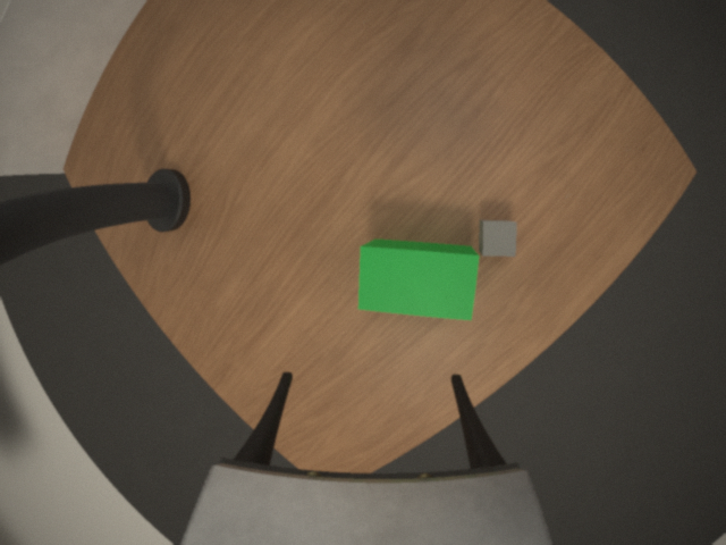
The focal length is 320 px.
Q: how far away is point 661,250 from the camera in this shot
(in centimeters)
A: 91.0
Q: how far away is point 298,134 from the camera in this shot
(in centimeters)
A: 34.0
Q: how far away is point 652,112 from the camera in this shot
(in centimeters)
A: 23.6
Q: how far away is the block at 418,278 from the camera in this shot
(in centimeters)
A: 27.4
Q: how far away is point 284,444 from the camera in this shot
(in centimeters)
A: 43.9
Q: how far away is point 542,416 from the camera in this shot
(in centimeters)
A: 116.1
